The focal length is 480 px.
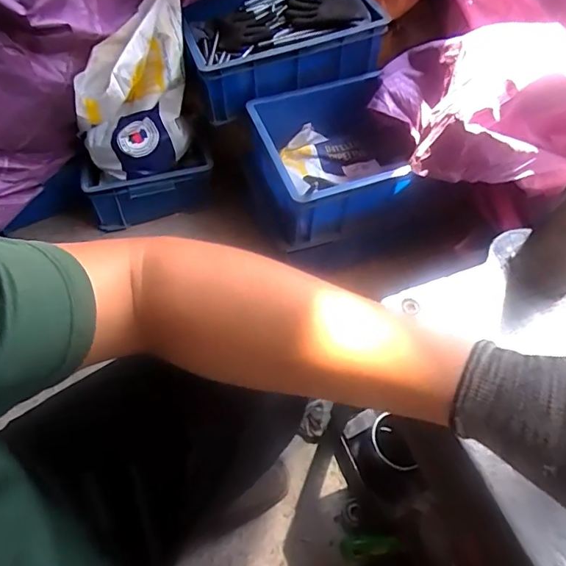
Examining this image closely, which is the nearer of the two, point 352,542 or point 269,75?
point 352,542

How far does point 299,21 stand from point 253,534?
1.00 meters

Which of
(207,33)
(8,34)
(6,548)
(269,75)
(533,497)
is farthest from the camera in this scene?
(207,33)

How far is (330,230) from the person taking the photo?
914 mm

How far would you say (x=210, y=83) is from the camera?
0.90 meters

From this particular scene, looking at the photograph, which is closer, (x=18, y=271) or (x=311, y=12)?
(x=18, y=271)

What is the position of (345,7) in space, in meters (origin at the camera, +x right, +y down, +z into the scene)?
(0.132, -0.581, 0.971)

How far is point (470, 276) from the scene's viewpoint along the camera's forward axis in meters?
0.56

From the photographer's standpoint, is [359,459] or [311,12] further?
[311,12]

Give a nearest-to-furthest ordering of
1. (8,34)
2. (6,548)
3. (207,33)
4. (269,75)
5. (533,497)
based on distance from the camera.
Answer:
(6,548) → (533,497) → (8,34) → (269,75) → (207,33)

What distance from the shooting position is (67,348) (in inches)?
11.52

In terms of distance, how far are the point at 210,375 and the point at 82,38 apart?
26.83 inches

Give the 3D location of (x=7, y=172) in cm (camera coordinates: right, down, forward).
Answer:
(-56.4, -22.6, 91.6)

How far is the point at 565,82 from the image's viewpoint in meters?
0.64

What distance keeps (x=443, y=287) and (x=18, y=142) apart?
0.81 metres

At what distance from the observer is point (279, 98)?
0.98 meters

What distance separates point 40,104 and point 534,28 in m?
0.84

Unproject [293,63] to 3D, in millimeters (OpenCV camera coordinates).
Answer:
(21, -443, 930)

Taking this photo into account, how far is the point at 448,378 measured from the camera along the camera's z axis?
0.934 feet

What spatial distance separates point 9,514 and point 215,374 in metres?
0.16

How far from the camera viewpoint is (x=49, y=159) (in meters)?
0.98

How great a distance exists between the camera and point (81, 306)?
0.999 ft
